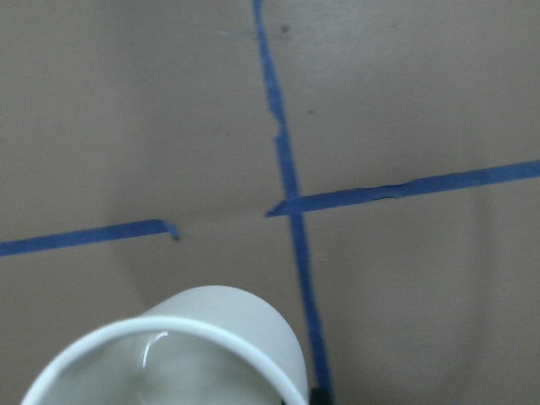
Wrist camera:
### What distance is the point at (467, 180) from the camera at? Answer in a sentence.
The point at (467, 180) sits about 23.9 cm away.

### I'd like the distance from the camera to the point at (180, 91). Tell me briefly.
Roughly 26.0 cm from the viewpoint.

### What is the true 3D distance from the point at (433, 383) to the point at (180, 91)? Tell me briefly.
roughly 24.9 cm

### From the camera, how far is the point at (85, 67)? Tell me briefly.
About 26.6 cm from the camera.

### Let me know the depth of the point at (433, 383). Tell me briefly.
24.5 cm, roughly.

